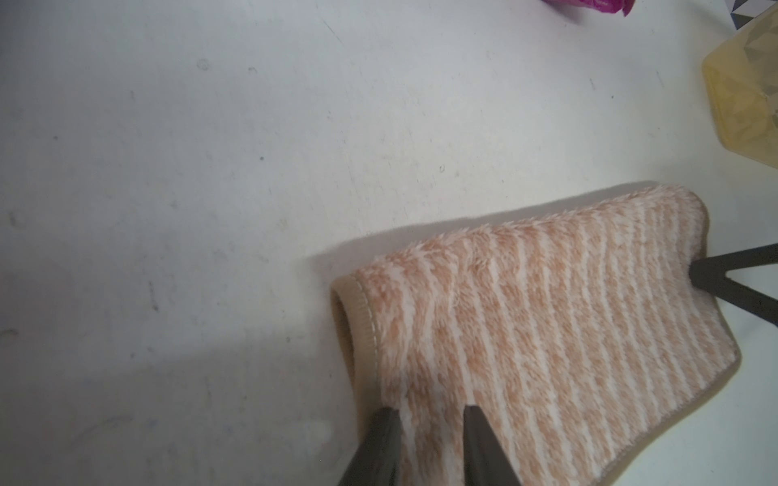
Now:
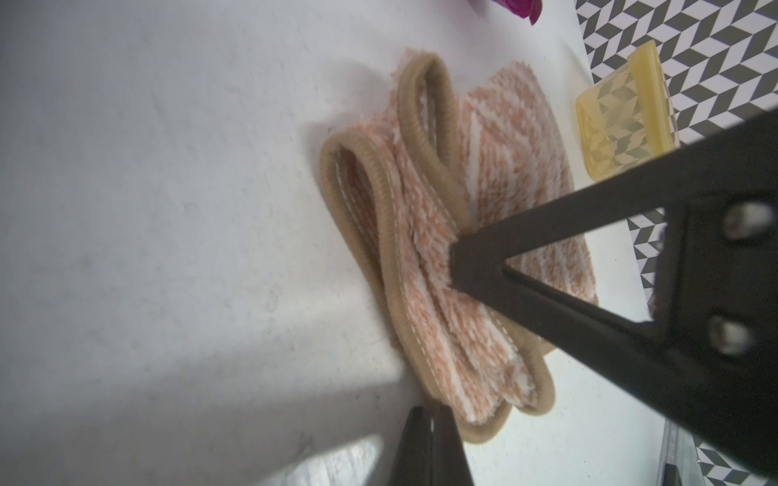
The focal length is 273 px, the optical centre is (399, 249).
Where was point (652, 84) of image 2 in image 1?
out of view
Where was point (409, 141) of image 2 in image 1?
moved
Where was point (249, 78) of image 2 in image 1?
[387, 142]
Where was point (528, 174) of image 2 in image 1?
moved
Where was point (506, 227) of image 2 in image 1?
moved
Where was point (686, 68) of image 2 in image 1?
out of view
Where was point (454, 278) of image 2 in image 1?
moved
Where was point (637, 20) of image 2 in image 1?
out of view
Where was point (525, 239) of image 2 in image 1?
moved
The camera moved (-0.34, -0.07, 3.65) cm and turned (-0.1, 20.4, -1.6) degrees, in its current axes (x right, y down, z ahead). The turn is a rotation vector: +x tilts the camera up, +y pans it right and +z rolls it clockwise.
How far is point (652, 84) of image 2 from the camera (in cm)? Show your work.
Same point in image 1: out of view, so can't triangulate
Estimated depth: about 25.5 cm
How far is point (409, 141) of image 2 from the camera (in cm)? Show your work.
Same point in image 1: it moved, so can't triangulate
Estimated depth: about 7.9 cm
